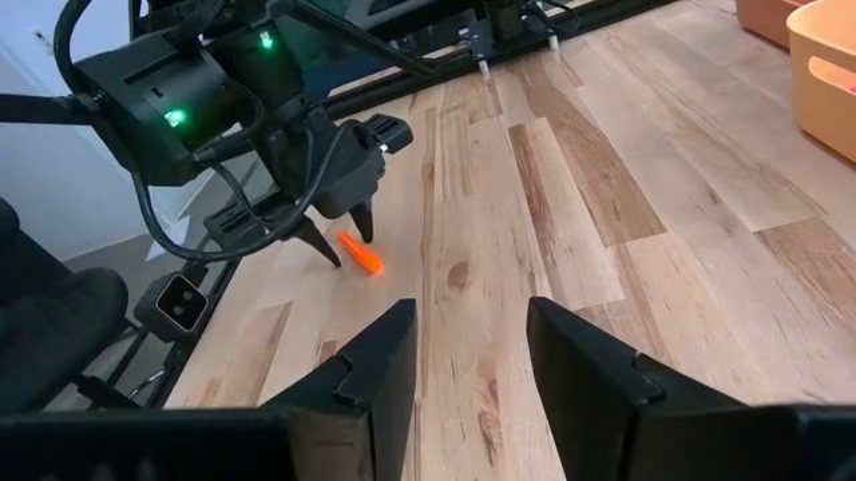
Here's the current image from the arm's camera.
Is the gripper going to be short of the yellow bin located at column 821, row 24 even after moving 35 cm in the direction it points?

no

what's the side-to-side gap from the fingers to the yellow bin located at column 821, row 24

right by 26.7 cm

